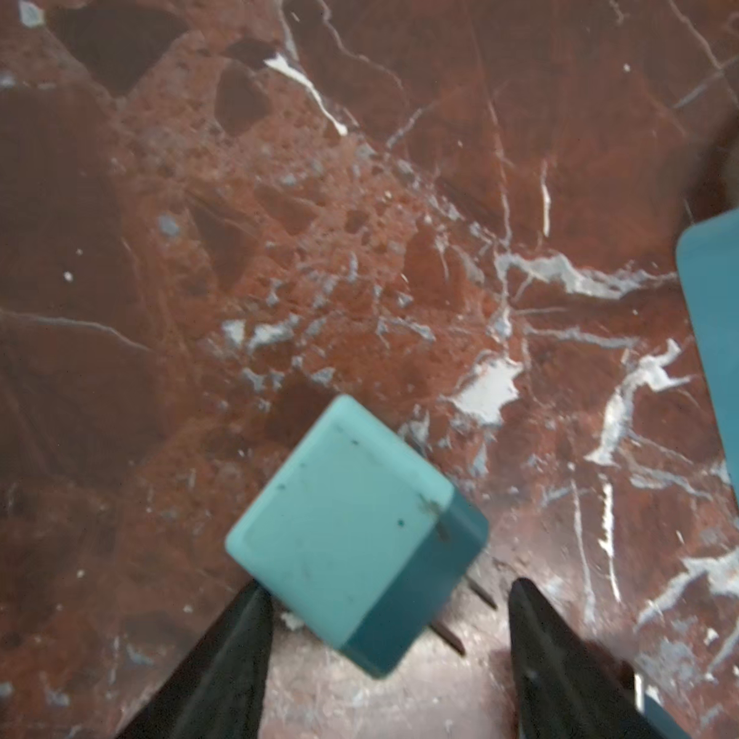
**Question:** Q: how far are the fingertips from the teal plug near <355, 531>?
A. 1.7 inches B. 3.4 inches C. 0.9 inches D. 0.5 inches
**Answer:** C

